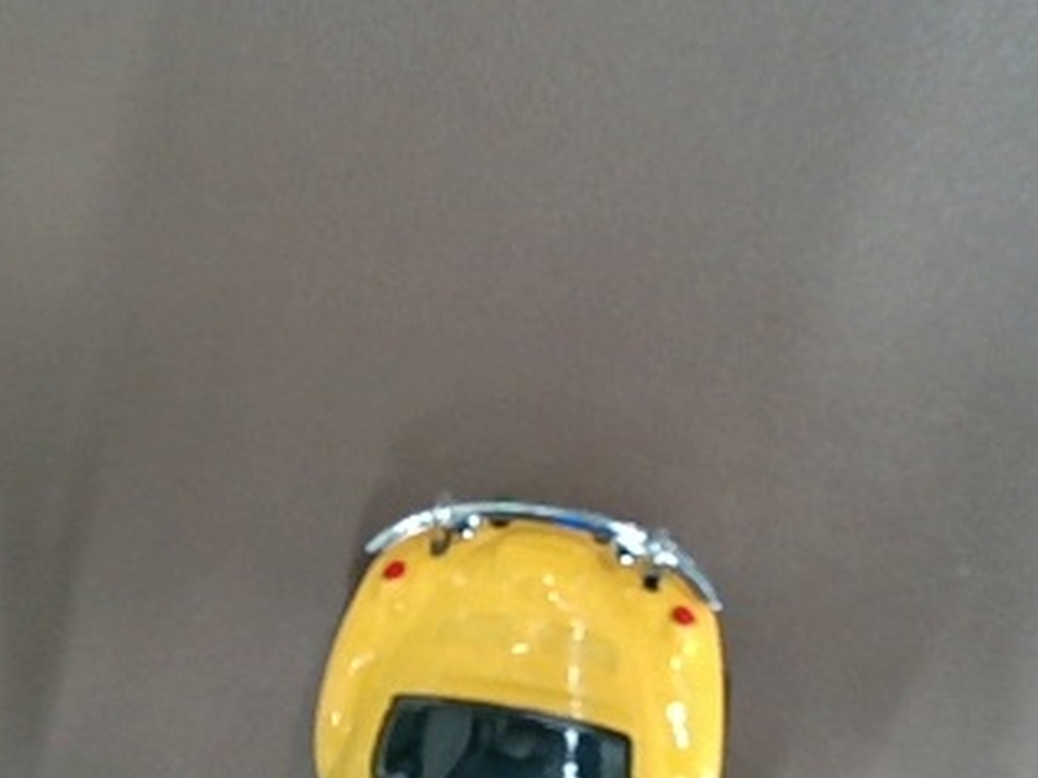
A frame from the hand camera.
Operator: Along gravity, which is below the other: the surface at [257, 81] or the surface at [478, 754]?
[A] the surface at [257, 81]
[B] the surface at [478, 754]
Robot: A
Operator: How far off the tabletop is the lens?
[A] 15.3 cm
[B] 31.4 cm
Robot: A
